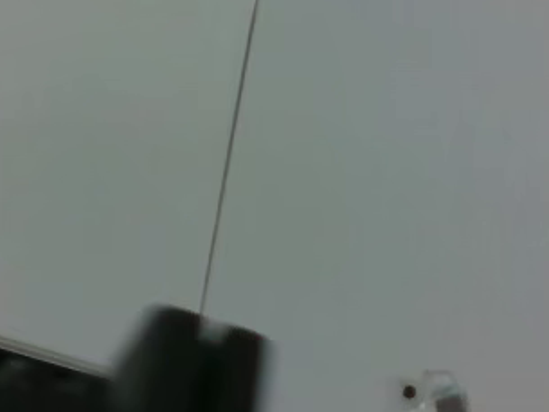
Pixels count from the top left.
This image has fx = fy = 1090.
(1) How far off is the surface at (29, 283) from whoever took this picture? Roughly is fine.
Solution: The depth of the surface at (29, 283) is 64 cm.
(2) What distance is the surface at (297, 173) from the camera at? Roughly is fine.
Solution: The distance between the camera and the surface at (297, 173) comes out to 68 cm.
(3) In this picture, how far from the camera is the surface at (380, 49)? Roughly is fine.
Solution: The depth of the surface at (380, 49) is 71 cm.
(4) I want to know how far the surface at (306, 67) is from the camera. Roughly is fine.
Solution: Relative to the camera, the surface at (306, 67) sits at a depth of 70 cm.
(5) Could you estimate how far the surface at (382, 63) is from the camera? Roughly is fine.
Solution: The camera sees the surface at (382, 63) at a depth of 70 cm.
